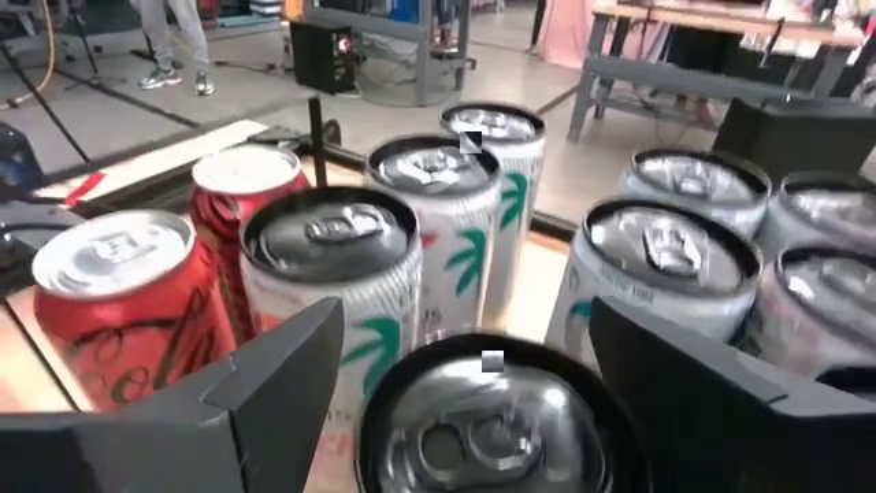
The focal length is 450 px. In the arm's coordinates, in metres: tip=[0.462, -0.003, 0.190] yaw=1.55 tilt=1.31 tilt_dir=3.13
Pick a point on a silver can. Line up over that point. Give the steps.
Silver can: at (487, 419)
Where the gripper would land: (478, 323)
Gap right in the image ≈ 0.001 m
Gap up in the image ≈ -0.026 m
Image right, in the arm's axes = (cos(yaw), sin(yaw)) = (cos(1.55), sin(1.55)) = (0.021, 1.000)
Image up, in the arm's axes = (-sin(yaw), cos(yaw)) = (-1.000, 0.021)
Move = gap right · image right + gap up · image up = 0.001 · (0.021, 1.000) + (-0.026) · (-1.000, 0.021) = (0.026, 0.000) m
New position = tip + move = (0.462, -0.003) + (0.026, 0.000) = (0.488, -0.003) m
Length of the move = √(0.026² + 0.000²) = 0.026 m
Lined up before moving (within 0.02 m)? 0.026 ≥ 0.02, so no
